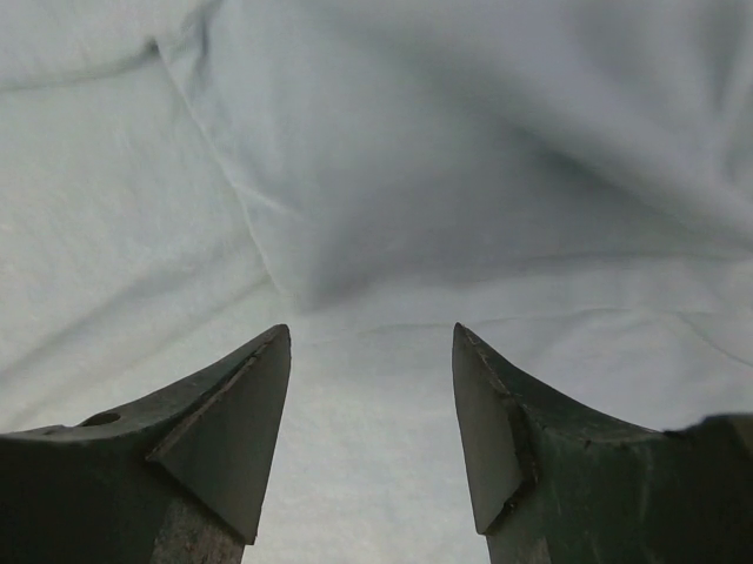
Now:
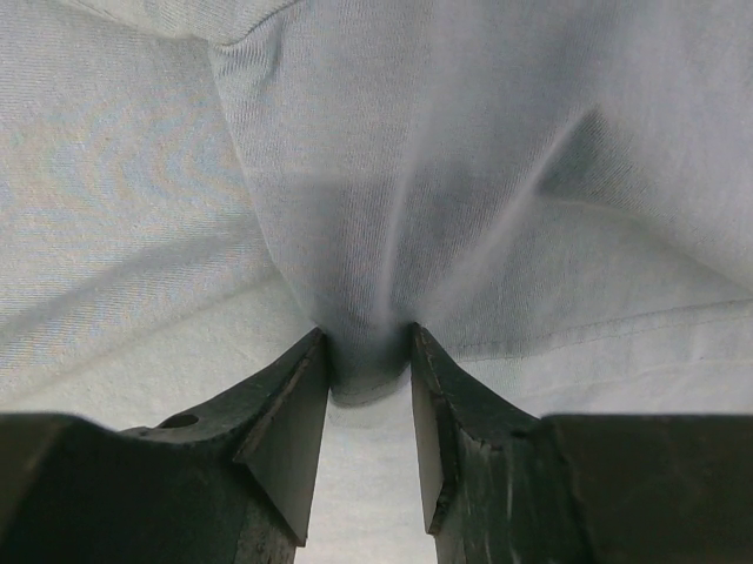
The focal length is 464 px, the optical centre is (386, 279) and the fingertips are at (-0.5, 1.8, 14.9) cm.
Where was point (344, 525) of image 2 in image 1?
[321, 507]
